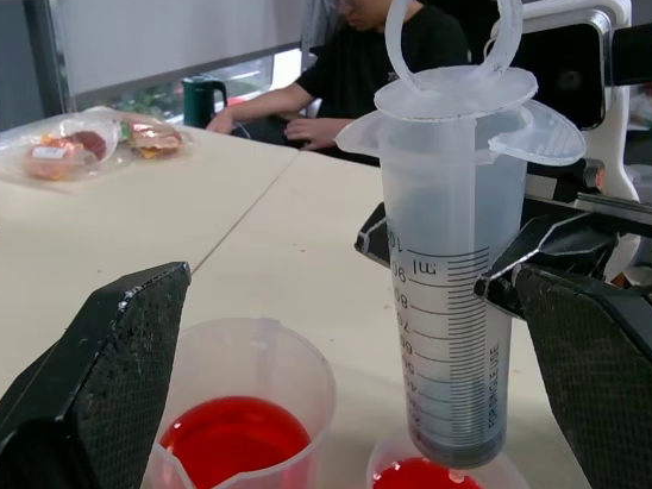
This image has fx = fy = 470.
Q1. What distance separates the spot at pixel 475,167 from the camera?
(A) 18 cm
(B) 11 cm
A1. B

Q2. For this image, determine the depth of the spot at pixel 618,206.
(A) 22 cm
(B) 15 cm
A2. B

Q3. The spot at pixel 234,412 and the spot at pixel 509,83: which one is nearer to the camera?
(A) the spot at pixel 234,412
(B) the spot at pixel 509,83
A3. B

Q4. From the camera, how far is the spot at pixel 57,87?
(A) 88 cm
(B) 417 cm
(C) 192 cm
A4. A

Q5. distance camera the spot at pixel 425,167
(A) 23 cm
(B) 11 cm
A5. B

Q6. what depth is the spot at pixel 613,182 at
(A) 9 cm
(B) 18 cm
(C) 4 cm
(D) 2 cm
A6. B

